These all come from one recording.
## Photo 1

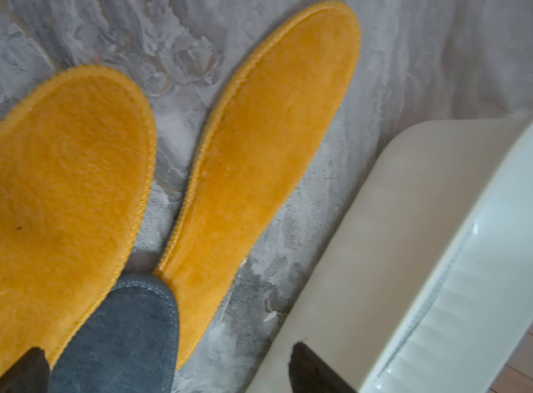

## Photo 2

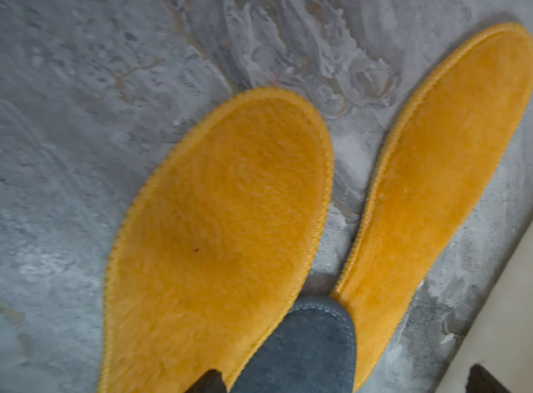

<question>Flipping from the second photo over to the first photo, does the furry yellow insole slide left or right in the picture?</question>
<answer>left</answer>
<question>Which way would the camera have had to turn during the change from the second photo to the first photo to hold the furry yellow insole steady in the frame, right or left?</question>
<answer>left</answer>
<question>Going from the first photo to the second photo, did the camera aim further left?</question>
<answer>yes</answer>
